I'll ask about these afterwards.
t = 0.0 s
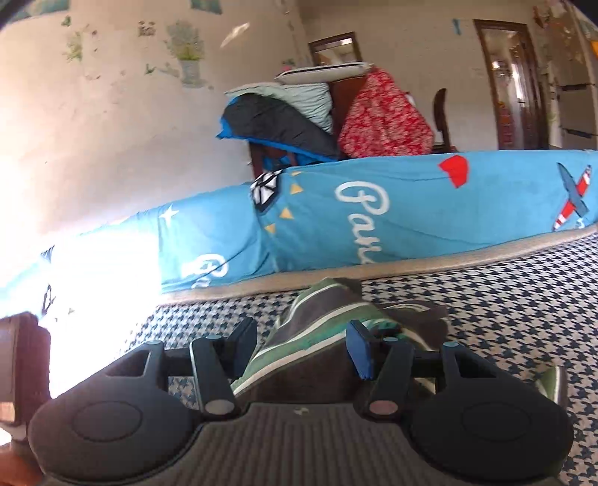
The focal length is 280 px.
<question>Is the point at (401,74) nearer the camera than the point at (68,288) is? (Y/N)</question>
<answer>N</answer>
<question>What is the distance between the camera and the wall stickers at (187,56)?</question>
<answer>115.2 centimeters</answer>
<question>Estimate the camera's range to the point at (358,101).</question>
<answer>110.2 centimeters</answer>
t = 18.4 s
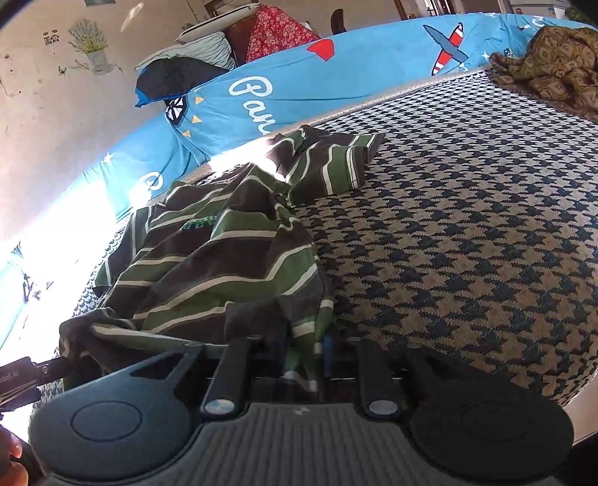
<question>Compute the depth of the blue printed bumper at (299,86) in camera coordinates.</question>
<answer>48.6 centimeters</answer>
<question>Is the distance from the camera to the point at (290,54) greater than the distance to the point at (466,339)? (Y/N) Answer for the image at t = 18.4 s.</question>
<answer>Y</answer>
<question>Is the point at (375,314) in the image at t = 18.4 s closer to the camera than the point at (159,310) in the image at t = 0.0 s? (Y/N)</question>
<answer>Y</answer>
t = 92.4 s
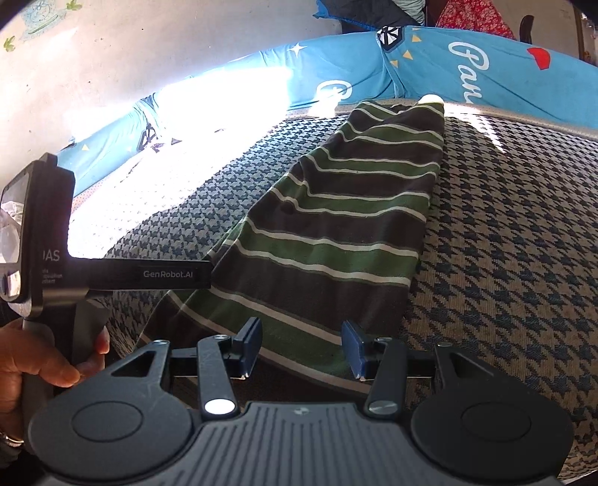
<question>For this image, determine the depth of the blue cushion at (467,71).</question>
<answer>38.0 centimeters</answer>
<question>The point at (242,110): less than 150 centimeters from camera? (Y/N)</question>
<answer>Y</answer>
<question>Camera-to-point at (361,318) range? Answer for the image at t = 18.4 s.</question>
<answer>17.0 centimeters</answer>
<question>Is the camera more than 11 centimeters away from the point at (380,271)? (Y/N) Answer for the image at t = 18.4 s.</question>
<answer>Y</answer>
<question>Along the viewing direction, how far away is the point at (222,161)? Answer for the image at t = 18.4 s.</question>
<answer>51.3 centimeters</answer>
